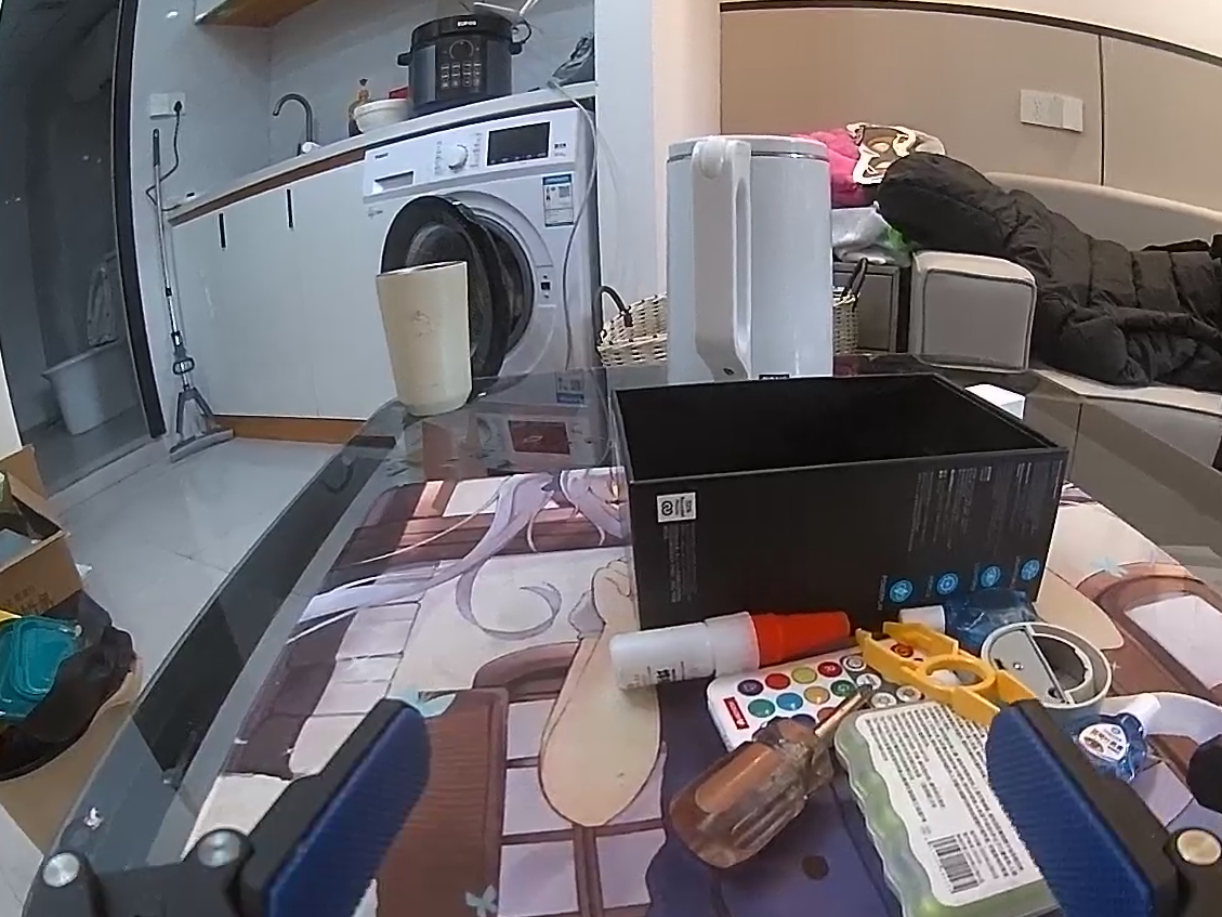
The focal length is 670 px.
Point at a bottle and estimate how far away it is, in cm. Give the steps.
Pixel: (735, 643)
Opposite edges: (613, 664), (849, 623)
Apparent size = √((849 - 613)² + (664 - 623)²) = 240 px
Real size ≈ 8.6 cm
Depth = focal length · real size / apparent size = 670 · 8.6 / 240 = 24.0 cm
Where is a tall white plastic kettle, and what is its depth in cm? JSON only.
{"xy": [747, 204], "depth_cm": 44.9}
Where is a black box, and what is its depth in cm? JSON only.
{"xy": [862, 497], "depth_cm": 23.0}
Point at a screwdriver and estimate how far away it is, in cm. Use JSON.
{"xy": [741, 800], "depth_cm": 15.7}
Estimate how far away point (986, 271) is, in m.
0.930
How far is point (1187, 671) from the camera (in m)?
0.218
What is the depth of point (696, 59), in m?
1.327
